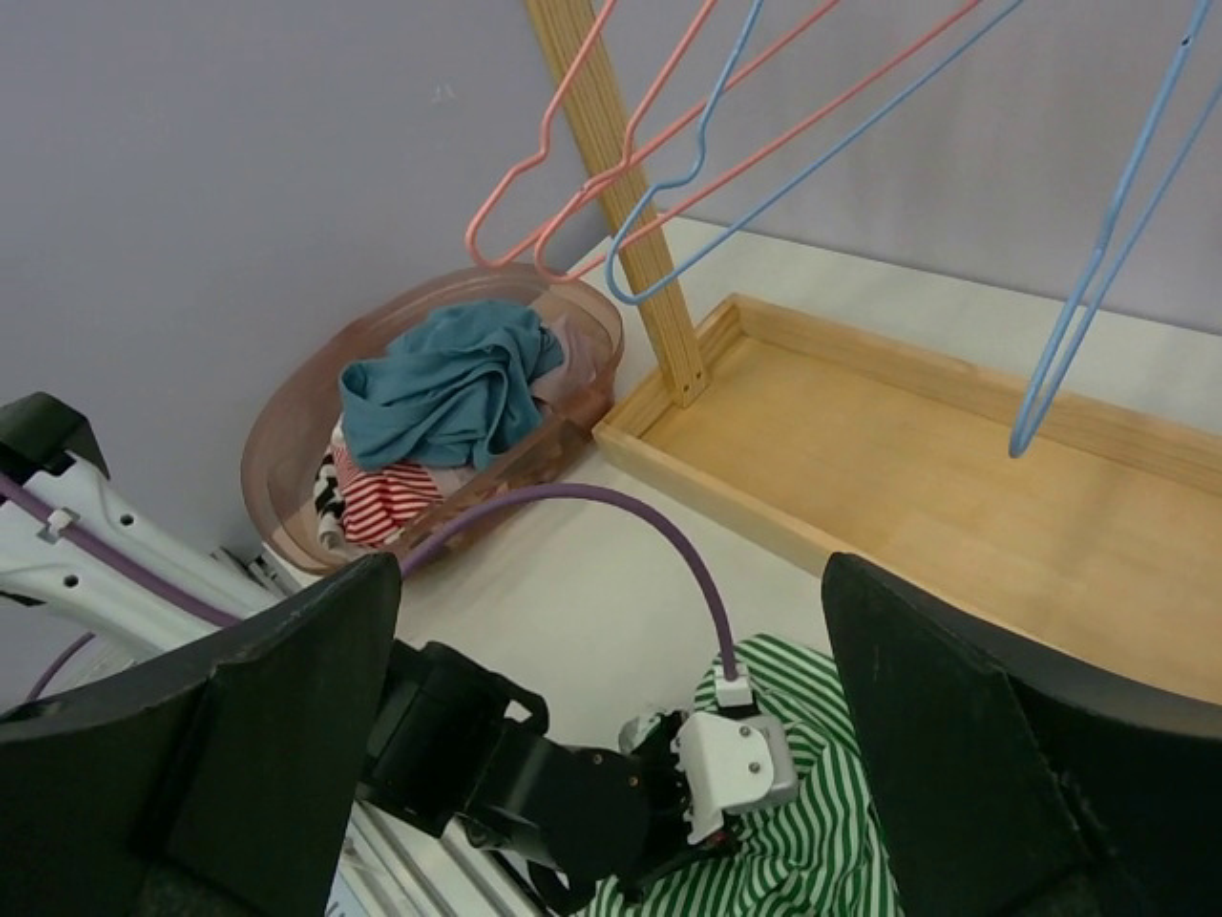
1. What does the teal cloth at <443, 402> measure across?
about 19.8 centimeters
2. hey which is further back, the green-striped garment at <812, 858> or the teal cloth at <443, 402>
the teal cloth
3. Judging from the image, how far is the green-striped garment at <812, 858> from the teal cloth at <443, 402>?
about 50.7 centimeters
